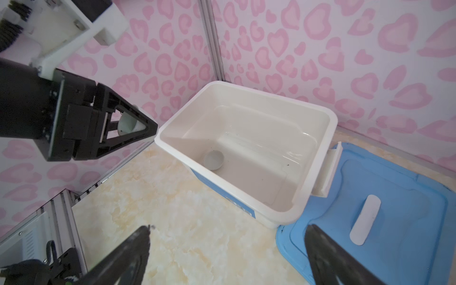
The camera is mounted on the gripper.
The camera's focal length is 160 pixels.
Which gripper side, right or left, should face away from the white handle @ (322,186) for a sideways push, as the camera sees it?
left
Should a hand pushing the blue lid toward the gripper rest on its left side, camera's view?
no
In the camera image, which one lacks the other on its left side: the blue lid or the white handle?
the white handle
